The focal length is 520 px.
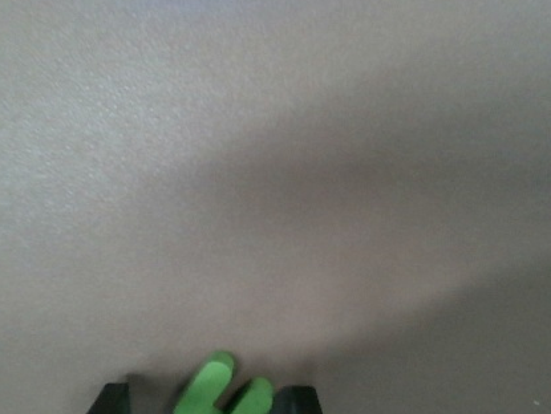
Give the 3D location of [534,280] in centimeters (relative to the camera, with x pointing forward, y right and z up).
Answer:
(14.7, 7.3, -2.1)

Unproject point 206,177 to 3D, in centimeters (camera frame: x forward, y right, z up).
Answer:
(14.7, -2.0, 0.9)

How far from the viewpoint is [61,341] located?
0.155 metres

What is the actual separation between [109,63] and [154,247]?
54mm

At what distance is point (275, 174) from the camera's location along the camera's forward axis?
5.75 inches

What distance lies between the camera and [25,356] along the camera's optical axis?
0.156 m

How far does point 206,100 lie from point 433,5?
0.065m

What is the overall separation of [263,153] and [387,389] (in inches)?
3.11

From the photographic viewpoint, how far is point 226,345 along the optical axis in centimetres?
15.3

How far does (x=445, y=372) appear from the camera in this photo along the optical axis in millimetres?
152

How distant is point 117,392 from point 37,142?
77mm

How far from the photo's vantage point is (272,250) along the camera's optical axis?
149 mm

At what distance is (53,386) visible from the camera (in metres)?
0.157

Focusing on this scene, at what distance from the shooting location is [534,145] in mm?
143

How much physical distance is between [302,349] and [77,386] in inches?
2.83

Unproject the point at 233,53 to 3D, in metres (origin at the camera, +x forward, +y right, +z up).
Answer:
(0.142, -0.012, 0.042)

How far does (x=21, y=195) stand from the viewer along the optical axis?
0.491 ft
